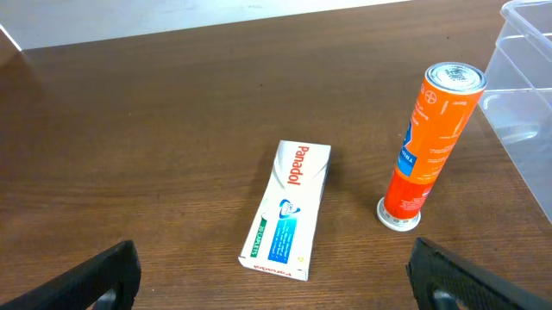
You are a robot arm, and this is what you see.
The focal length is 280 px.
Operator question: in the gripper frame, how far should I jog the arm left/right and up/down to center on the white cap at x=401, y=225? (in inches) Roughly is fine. Right: 4 inches, down: 3 inches
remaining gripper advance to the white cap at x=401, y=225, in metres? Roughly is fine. Roughly 0.11 metres
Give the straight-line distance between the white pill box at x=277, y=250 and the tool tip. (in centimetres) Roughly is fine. Roughly 11 centimetres
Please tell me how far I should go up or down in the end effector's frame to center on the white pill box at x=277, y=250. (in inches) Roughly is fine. Down: 3 inches
